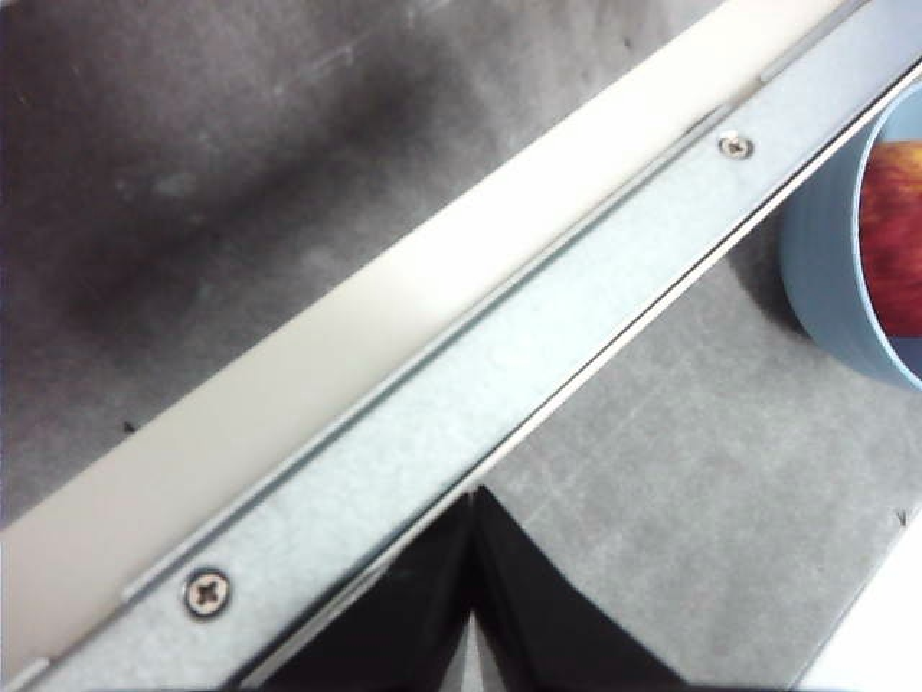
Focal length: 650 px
(1) Lateral shift needed to align the end effector with the blue bowl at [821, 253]? Round it.
Solution: 5 inches right, roughly.
(2) How far must the end effector travel sideways and vertically to aim directly at the apple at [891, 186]? Round it.
Solution: Correction is 6 inches right and 2 inches up.
(3) depth of the apple
Round it.
Solution: Roughly 9 inches.
(4) how much further does the gripper need to advance to be level with the blue bowl
Round it.
Solution: About 5 inches, forward only.
